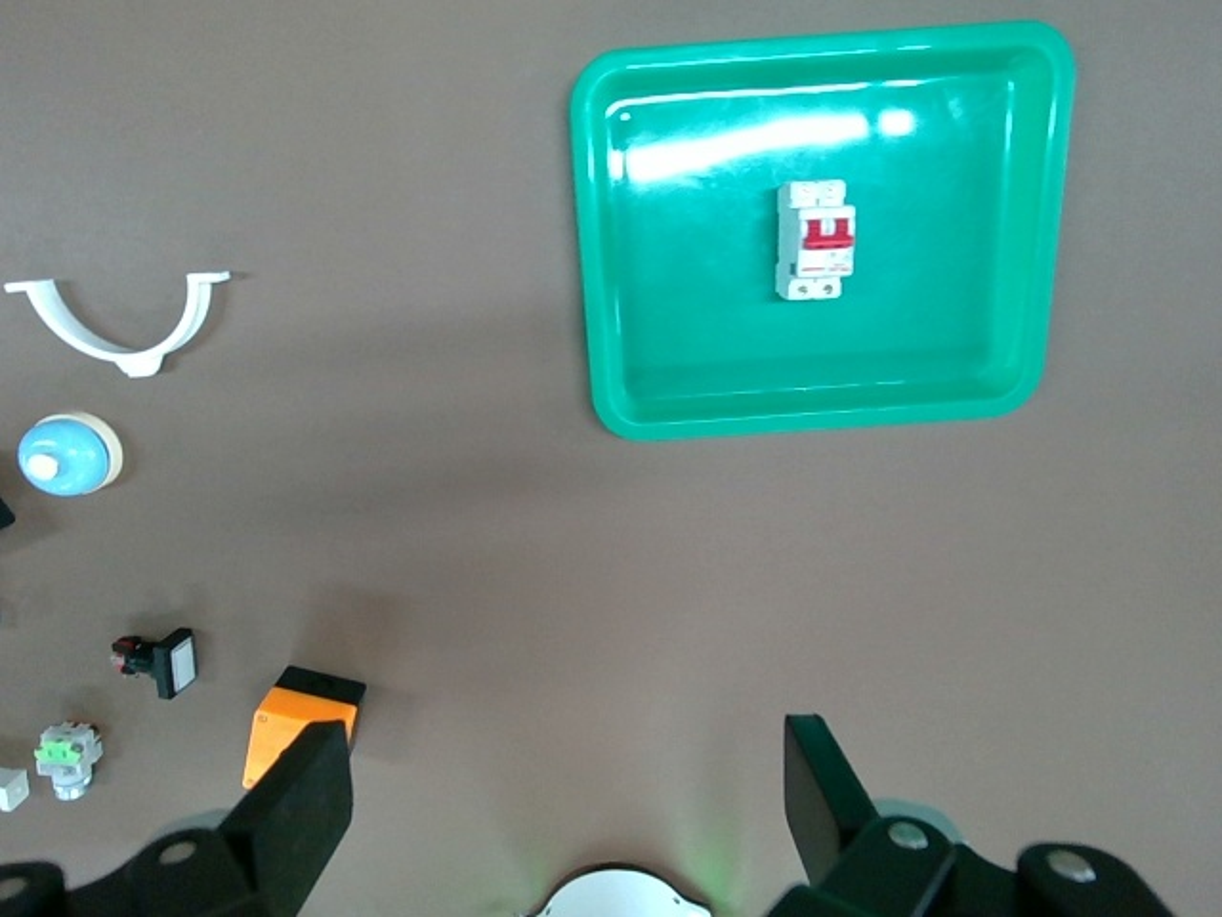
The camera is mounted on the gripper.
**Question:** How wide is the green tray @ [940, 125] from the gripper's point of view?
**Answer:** 13.0 inches

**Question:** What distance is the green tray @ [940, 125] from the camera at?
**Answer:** 20.2 inches

